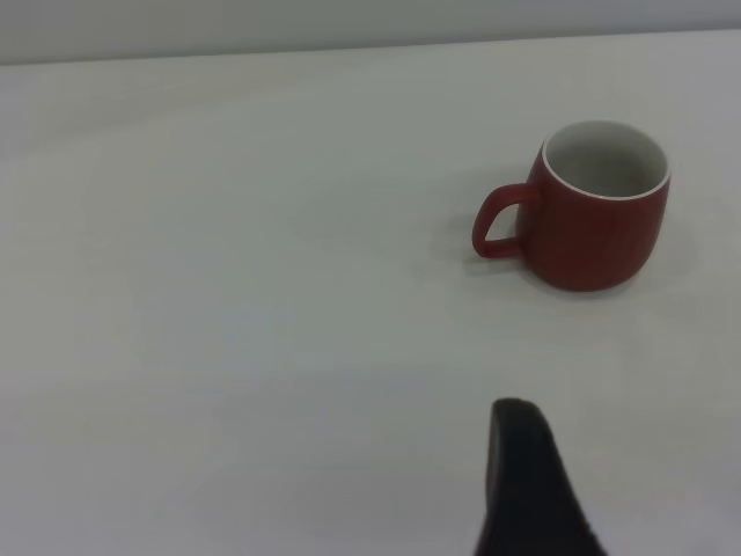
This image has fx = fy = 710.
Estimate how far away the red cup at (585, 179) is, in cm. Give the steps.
Physical span ≈ 11.3 cm
Endpoints: (545, 280), (608, 122)
Span in pixels = sqrt((608 - 545)^2 + (280 - 122)^2) = 170 px
Distance from the camera = focal length * physical span / span in pixels = 710 * 11.3 / 170 = 47.2 cm
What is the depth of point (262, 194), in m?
0.560
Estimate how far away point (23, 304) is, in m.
0.489
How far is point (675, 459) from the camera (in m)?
0.412
